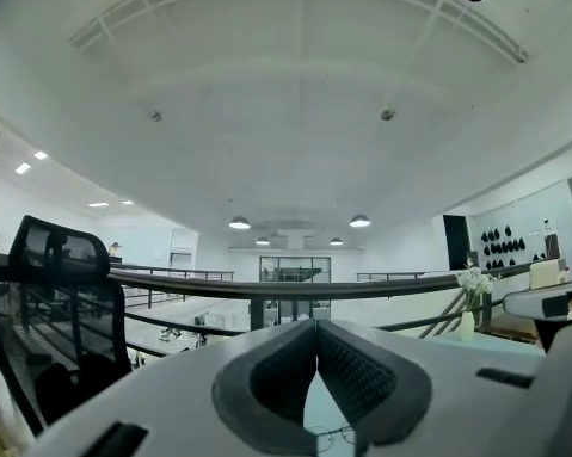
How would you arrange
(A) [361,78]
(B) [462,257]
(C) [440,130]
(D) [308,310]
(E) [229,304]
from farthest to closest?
1. (D) [308,310]
2. (E) [229,304]
3. (B) [462,257]
4. (C) [440,130]
5. (A) [361,78]

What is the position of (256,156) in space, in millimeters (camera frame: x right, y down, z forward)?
(-622, -1443, 3524)

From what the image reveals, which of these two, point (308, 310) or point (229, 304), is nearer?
point (229, 304)

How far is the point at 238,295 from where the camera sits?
76.6 cm

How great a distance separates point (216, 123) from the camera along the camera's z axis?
108.87 inches

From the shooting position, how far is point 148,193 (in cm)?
293.6

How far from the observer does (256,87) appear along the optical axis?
2202 mm

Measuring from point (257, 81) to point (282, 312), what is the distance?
6748mm

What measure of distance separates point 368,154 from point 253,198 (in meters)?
3.12

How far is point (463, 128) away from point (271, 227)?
5.71m

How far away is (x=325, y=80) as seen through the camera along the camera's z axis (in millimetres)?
1982

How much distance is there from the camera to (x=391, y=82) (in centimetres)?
175.6

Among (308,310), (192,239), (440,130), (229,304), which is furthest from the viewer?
(308,310)

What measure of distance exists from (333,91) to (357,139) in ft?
3.41

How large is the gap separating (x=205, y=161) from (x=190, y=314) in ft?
11.15

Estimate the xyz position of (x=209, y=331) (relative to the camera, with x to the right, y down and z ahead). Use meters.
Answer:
(-0.367, 0.473, 0.756)

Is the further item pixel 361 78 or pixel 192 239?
pixel 192 239

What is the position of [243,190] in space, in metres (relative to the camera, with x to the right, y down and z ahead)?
(-1.112, -0.979, 4.586)

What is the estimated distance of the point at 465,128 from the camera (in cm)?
175.7

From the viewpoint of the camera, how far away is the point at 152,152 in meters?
2.70

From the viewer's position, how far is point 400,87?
1.78 m

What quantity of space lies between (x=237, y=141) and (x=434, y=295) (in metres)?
4.07

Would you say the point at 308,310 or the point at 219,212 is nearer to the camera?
the point at 219,212
